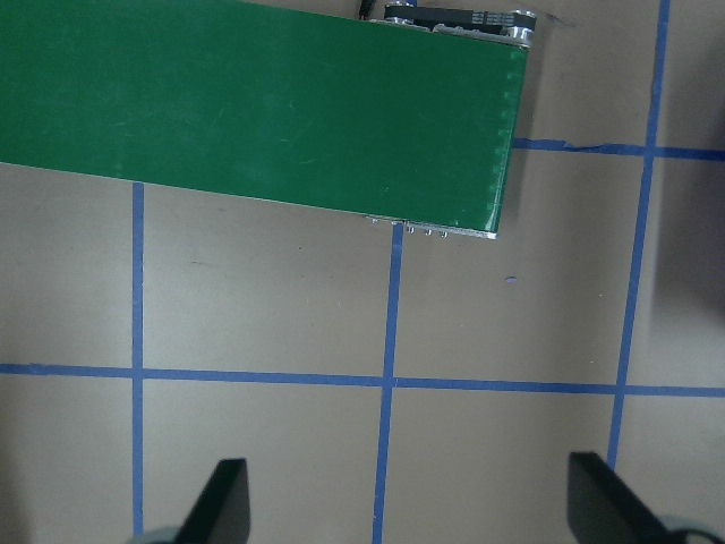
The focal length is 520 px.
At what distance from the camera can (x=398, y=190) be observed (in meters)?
0.430

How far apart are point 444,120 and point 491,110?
3.9 cm

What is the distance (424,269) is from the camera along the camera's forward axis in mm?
513

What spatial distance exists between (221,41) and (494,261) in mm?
313

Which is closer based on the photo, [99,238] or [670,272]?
[99,238]

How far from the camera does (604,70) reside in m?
0.496

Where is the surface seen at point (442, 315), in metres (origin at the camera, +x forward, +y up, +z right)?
(0.521, -0.047, 0.073)

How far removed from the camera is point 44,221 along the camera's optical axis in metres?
0.489

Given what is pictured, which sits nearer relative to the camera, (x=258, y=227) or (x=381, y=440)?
(x=258, y=227)

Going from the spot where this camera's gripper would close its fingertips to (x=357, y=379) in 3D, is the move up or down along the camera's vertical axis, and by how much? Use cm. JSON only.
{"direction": "down", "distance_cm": 5.1}

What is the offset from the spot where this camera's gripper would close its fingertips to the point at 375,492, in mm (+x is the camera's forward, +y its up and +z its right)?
(383, -172, -4)

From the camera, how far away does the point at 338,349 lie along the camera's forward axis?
52.0 cm

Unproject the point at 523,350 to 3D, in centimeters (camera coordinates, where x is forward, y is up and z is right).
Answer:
(53.0, -8.3, 15.6)

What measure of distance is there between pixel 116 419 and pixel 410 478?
30.3cm

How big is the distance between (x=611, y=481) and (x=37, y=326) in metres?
0.533

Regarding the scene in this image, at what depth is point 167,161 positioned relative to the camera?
0.420 meters

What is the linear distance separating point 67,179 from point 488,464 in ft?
1.636

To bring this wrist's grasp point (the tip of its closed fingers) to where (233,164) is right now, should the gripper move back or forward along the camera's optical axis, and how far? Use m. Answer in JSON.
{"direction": "forward", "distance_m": 0.262}

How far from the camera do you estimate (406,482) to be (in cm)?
54.2

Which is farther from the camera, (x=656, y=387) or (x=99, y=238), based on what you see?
(x=656, y=387)

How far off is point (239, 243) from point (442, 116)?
0.222 m

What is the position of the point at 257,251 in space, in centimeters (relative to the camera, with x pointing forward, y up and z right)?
(50.2, 1.7, -10.7)

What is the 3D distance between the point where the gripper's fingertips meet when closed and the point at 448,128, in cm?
32.4

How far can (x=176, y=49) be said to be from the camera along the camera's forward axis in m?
0.412

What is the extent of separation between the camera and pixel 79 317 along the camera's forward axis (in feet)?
1.649
